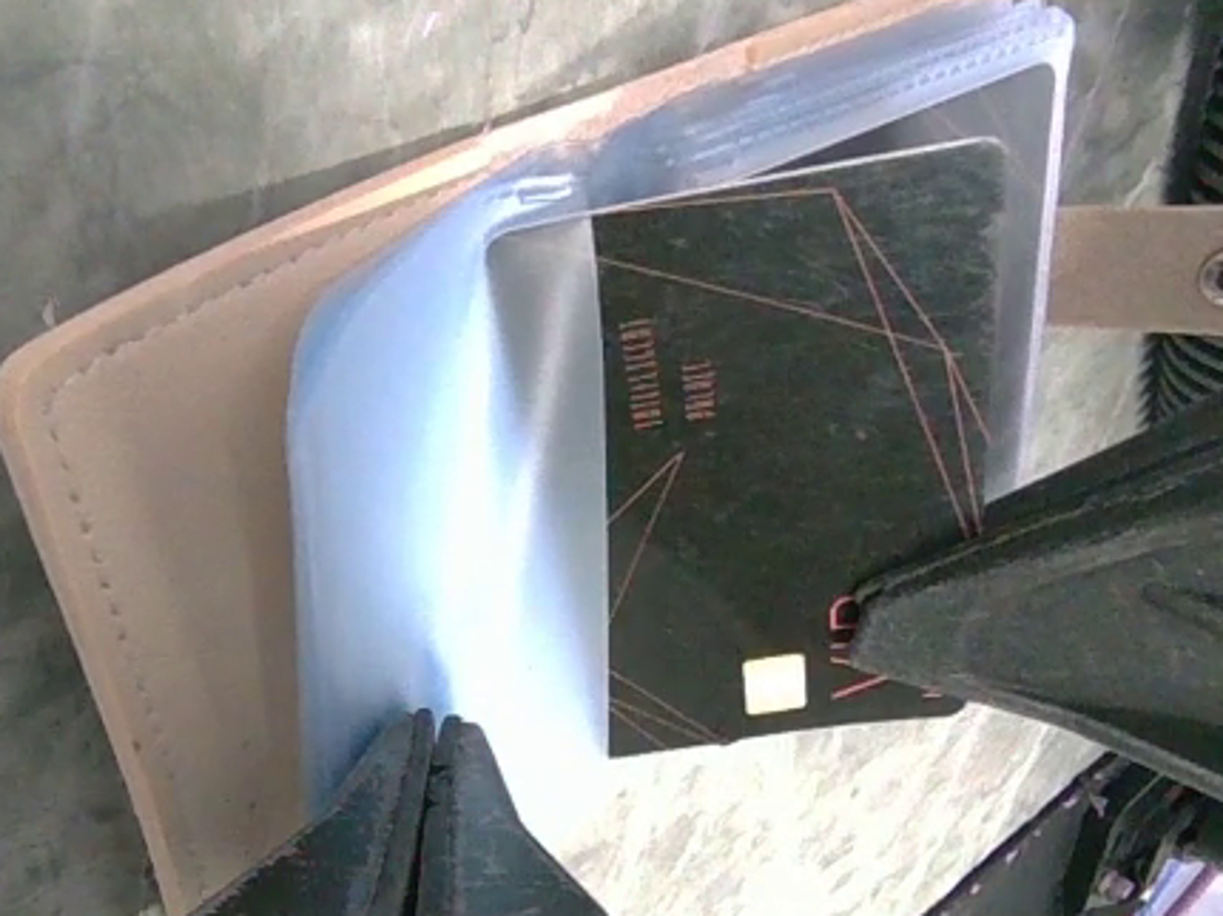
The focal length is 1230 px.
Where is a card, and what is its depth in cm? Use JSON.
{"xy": [797, 288], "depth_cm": 14.1}
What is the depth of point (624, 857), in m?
0.21
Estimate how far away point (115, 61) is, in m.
0.10
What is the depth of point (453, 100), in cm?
12.3
